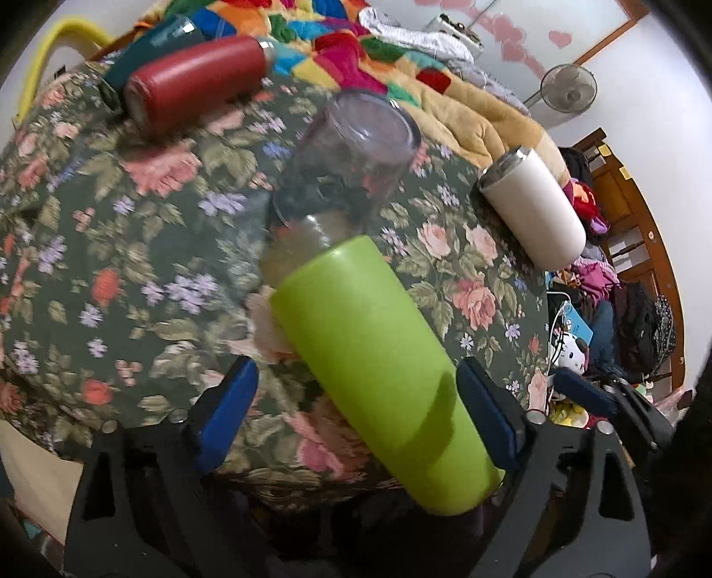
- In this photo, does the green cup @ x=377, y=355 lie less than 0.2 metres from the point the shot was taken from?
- Yes.
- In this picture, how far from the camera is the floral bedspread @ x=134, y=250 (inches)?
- Around 5 inches.
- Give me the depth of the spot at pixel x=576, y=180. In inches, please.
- Depth: 33 inches.
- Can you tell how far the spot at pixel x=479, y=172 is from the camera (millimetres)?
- That's 292 millimetres.
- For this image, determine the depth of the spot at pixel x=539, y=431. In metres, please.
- It's roughly 0.06 metres from the lens.
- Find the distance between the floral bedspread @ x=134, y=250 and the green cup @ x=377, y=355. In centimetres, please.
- The distance is about 15 centimetres.
